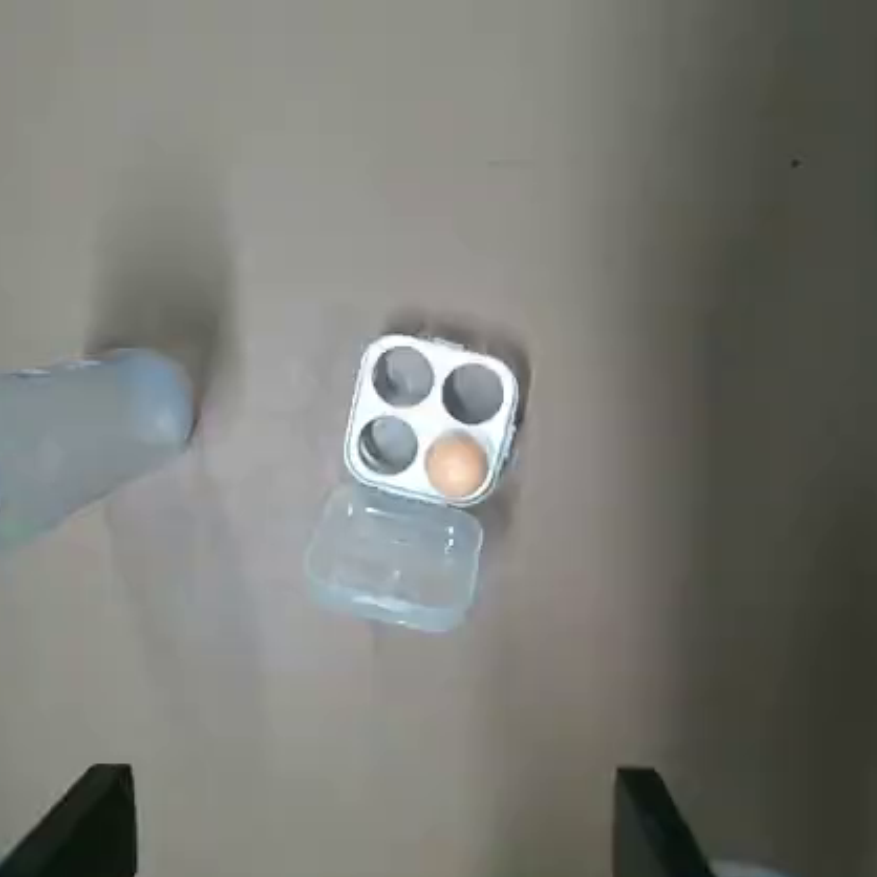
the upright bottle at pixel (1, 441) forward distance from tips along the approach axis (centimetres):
22.1
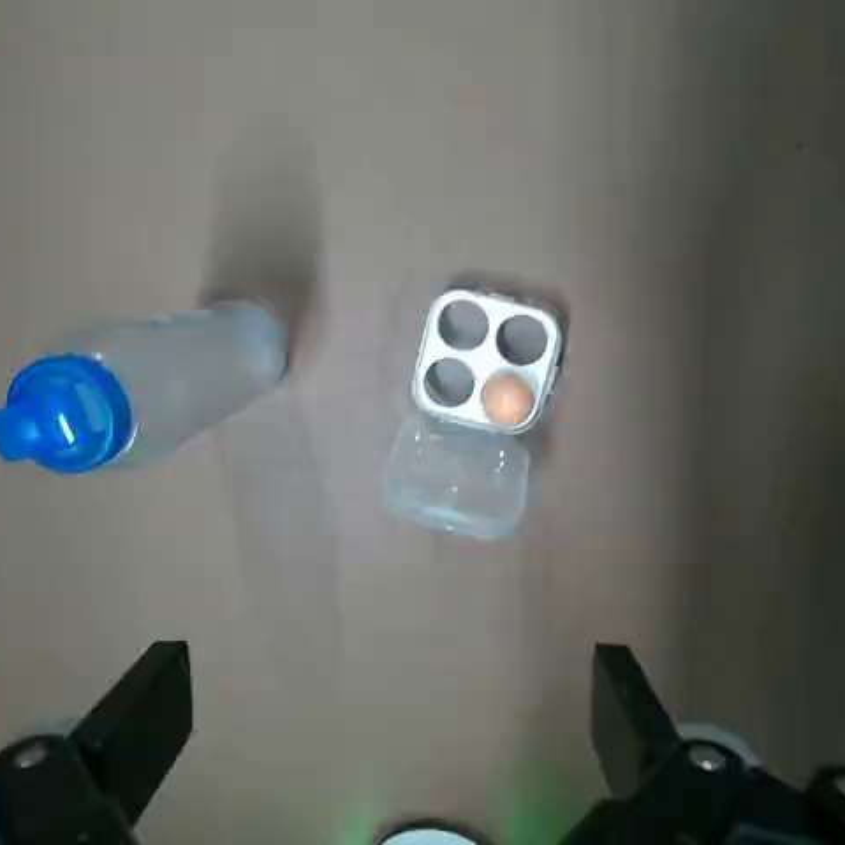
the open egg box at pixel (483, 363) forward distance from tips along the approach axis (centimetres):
39.0
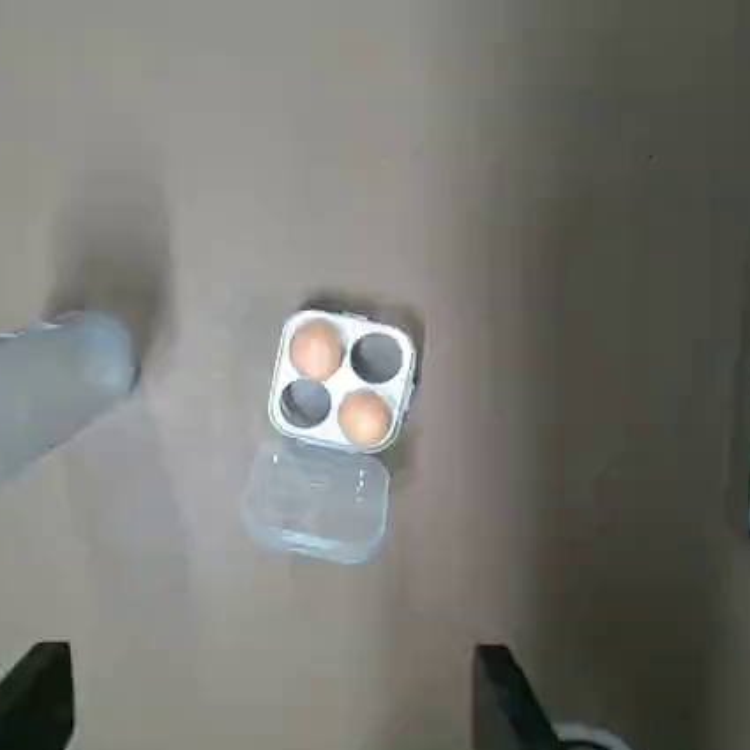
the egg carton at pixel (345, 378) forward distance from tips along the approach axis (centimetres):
38.1
